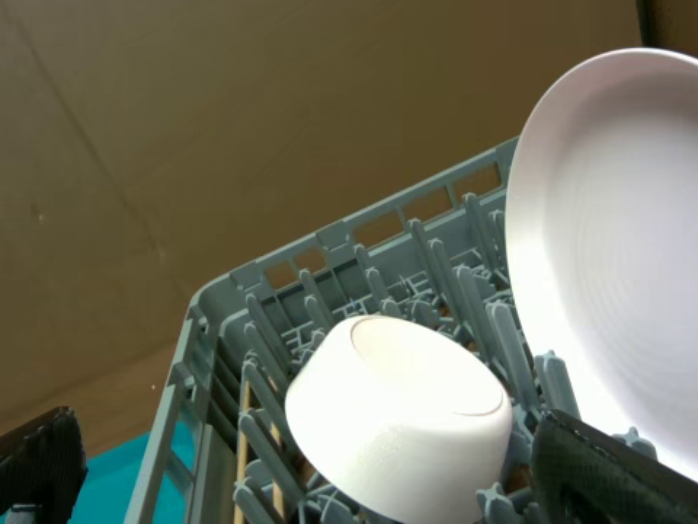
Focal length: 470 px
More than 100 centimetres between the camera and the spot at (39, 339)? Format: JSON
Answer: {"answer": false}
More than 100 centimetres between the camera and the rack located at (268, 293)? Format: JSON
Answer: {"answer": false}
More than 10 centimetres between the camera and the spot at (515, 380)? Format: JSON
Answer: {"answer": true}
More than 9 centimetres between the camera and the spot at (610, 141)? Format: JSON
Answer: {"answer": true}
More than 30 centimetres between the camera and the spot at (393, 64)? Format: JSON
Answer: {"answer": true}
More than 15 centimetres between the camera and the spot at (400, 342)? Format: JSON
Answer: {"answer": true}
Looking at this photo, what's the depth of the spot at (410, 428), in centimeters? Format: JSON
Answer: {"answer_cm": 20.4}
